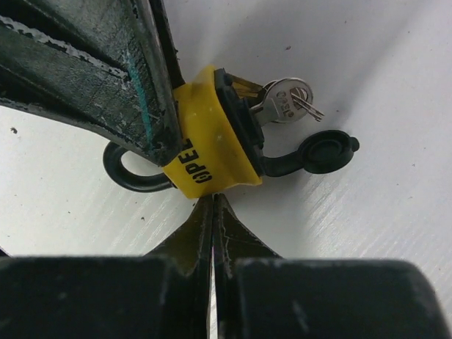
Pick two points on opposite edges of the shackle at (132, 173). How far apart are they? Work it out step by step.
Actual span: about 3.0 cm
Opposite edges: (102, 154), (159, 191)
Apparent span = sqrt((159 - 102)^2 + (191 - 154)^2) = 68 px
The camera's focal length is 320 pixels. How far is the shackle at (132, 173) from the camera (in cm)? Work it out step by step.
Depth = focal length * actual span / apparent span = 320 * 3.0 / 68 = 14.1 cm
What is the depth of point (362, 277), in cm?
3.3
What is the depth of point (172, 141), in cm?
11.3
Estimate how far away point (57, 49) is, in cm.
8.4
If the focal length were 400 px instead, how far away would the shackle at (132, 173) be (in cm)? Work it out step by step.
Depth = focal length * actual span / apparent span = 400 * 3.0 / 68 = 17.6 cm
